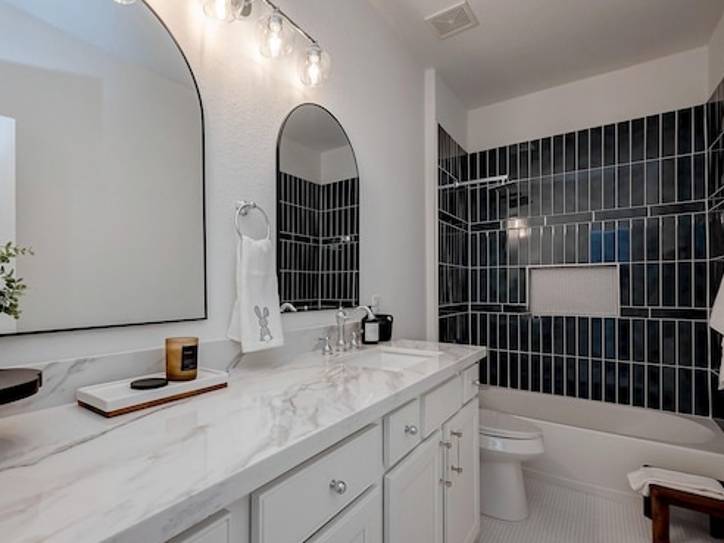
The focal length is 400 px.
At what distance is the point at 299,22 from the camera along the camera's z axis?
1.62 metres

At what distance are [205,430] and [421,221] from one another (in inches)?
83.9

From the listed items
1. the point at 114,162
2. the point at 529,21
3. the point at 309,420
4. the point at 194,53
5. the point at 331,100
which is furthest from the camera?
the point at 529,21

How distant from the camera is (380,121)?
2.19 meters

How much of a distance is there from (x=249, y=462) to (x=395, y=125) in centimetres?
212

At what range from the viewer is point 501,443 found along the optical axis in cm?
207

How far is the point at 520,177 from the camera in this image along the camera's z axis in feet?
10.6

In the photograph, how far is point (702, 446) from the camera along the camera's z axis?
7.32 ft

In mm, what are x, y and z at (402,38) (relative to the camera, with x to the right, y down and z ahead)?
(222, -1363, 2433)

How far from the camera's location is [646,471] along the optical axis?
2.06 m

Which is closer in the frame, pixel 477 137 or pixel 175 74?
pixel 175 74

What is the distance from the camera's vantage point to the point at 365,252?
1.98 metres

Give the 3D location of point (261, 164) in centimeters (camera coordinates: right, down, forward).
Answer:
(-36, -38, 140)

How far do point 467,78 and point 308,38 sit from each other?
1689mm

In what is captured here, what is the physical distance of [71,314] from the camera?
84 centimetres

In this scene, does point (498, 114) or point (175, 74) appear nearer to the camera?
point (175, 74)

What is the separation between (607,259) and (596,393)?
92cm

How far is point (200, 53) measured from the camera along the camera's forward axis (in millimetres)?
1185

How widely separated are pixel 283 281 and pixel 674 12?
2.57 m

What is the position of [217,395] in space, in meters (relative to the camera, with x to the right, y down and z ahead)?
(-0.36, 0.31, 0.95)

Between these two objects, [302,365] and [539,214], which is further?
[539,214]

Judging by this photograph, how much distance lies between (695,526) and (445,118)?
270 centimetres

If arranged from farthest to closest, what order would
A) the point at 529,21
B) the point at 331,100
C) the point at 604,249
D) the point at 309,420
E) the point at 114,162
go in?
the point at 604,249
the point at 529,21
the point at 331,100
the point at 114,162
the point at 309,420
